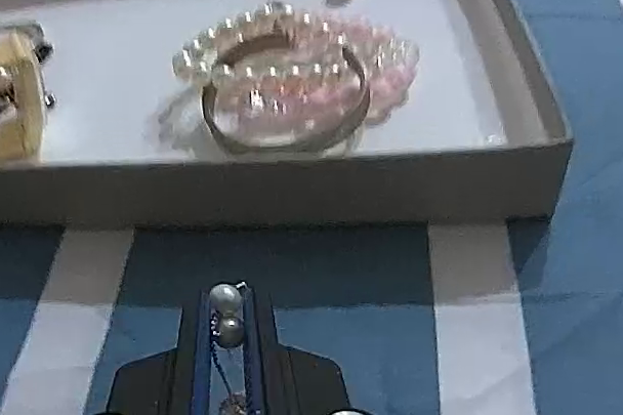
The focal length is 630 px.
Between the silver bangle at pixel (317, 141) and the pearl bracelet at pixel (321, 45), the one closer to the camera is the silver bangle.
